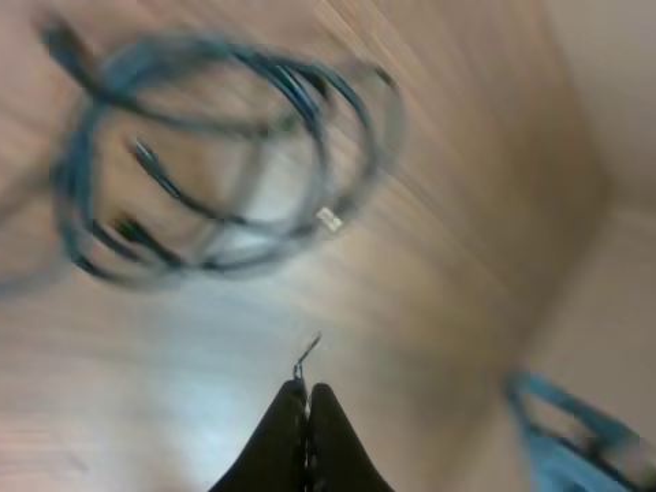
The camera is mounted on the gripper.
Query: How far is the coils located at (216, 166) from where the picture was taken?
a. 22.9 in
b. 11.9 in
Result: b. 11.9 in
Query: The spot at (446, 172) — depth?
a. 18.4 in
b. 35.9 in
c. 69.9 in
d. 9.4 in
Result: a. 18.4 in
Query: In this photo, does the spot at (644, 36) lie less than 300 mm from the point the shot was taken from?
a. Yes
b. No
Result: b. No
